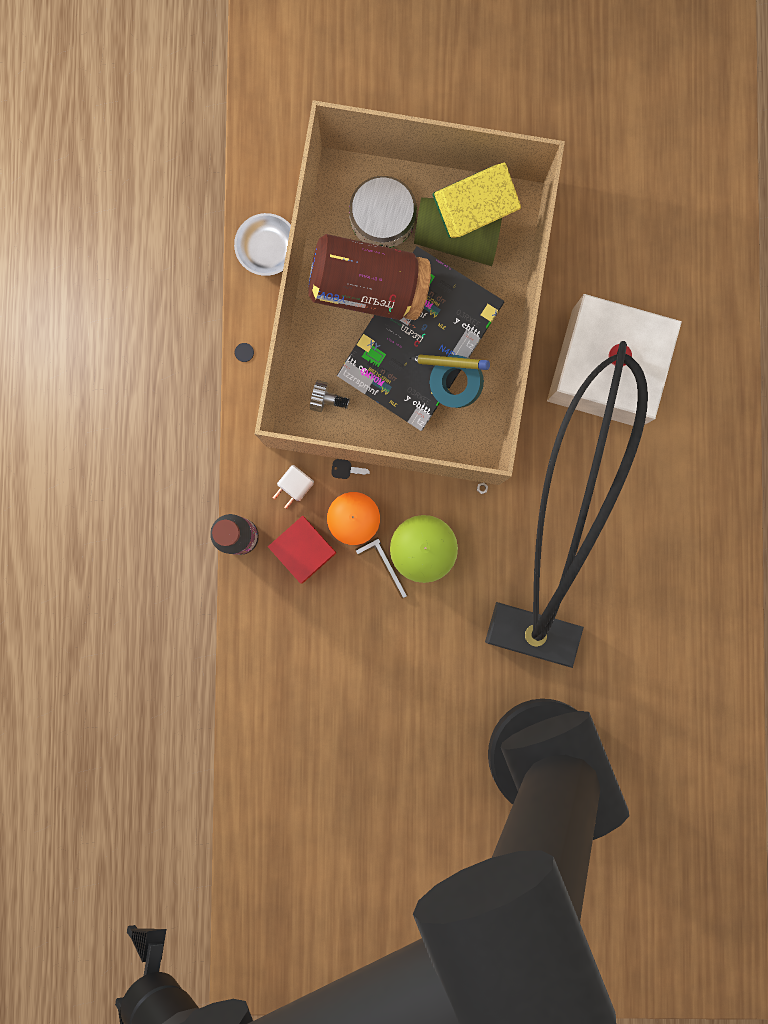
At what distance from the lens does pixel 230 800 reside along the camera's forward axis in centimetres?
125.7

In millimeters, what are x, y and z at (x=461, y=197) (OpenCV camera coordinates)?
(90, -364, 1168)

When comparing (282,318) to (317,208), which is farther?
(317,208)

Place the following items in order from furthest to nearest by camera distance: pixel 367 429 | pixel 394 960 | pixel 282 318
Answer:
pixel 367 429 → pixel 282 318 → pixel 394 960

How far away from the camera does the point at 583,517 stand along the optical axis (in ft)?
3.396

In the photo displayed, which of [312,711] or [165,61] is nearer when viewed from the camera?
[312,711]

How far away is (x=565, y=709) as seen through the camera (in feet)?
4.036

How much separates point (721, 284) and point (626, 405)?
0.235m

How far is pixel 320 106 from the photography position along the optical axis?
118.8cm

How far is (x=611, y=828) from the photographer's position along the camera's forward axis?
3.495 ft

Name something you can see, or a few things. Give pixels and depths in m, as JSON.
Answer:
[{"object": "block", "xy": [302, 549], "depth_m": 1.232}, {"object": "hex key", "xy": [385, 562], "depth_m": 1.266}]

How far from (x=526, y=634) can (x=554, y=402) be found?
0.967 feet

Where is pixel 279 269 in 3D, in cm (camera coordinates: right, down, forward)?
(-13.2, -30.7, 128.0)

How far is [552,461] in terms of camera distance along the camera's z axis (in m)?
1.039

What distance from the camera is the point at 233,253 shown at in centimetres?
129.7

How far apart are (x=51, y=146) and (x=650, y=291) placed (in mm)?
1231

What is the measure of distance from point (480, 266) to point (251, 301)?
0.974 feet

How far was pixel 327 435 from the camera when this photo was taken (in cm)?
128.1
